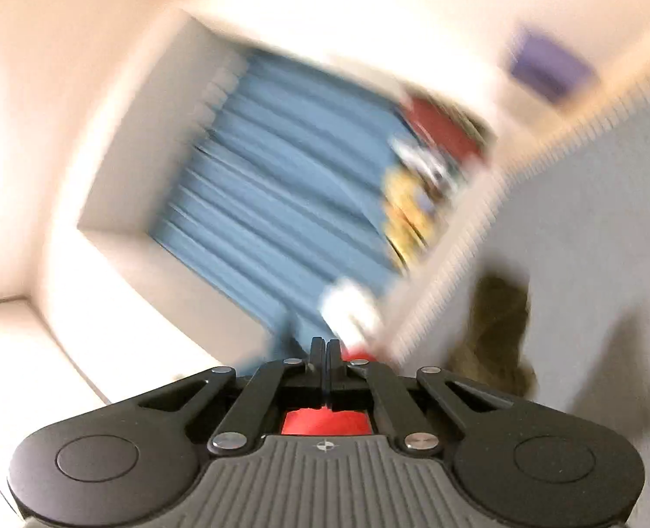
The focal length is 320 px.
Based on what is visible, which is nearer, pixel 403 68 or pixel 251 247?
pixel 403 68

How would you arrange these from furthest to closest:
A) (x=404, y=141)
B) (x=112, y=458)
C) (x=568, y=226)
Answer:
1. (x=404, y=141)
2. (x=568, y=226)
3. (x=112, y=458)

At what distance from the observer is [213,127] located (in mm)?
2131

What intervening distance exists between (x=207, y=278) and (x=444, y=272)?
162.4cm

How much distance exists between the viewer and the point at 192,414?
0.210 feet

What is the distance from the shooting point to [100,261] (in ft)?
5.114

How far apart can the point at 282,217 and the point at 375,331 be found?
109.6 cm

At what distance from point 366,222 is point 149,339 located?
1406mm

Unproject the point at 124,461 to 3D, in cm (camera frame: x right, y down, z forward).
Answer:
(-3.8, 3.7, 4.4)

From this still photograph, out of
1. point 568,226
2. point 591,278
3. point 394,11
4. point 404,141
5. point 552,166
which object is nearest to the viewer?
point 591,278

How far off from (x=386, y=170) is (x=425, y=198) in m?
0.642

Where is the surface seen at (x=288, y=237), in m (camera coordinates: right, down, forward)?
(-0.231, -0.170, 2.033)

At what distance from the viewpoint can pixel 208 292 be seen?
2.045 metres

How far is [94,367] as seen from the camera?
161.3 cm

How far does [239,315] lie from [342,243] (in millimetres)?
794

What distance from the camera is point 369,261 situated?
6.352 feet

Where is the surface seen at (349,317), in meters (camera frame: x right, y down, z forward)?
(0.099, 0.221, 1.321)

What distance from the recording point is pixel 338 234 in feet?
6.467

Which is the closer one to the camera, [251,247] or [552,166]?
[552,166]

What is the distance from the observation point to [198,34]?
1581 mm

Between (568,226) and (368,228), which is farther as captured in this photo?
(368,228)

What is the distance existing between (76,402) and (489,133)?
2683 millimetres

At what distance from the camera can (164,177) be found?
211.0 centimetres
